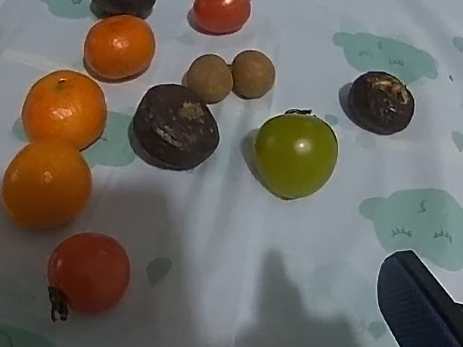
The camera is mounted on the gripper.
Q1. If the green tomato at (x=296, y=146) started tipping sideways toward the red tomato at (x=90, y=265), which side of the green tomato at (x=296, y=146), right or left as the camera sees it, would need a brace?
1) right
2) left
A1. 2

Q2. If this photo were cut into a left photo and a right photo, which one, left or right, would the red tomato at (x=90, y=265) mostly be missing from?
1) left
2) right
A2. 2

